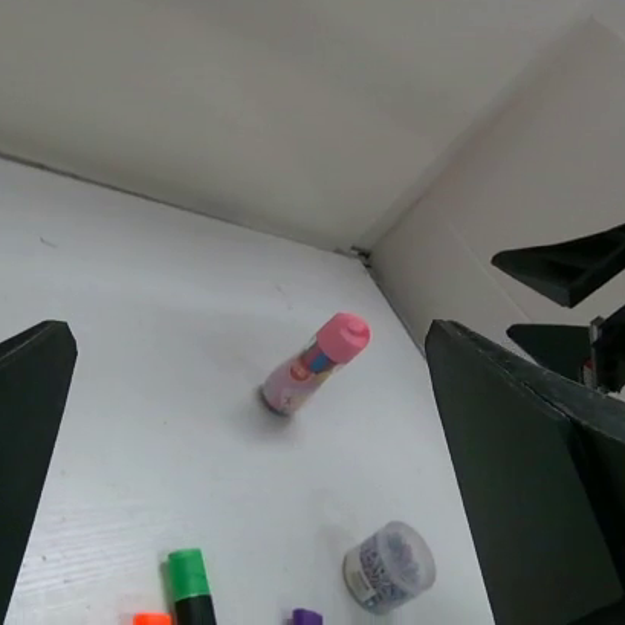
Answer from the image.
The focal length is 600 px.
the pink-topped bottle L-R distance from jaws: Right: 70 mm.
approach-axis distance from fingertips to the container at (387, 570): 31 mm.
forward gripper travel left to the pink-topped bottle: 213 mm.
sideways alignment to the container at (387, 570): Right: 101 mm.
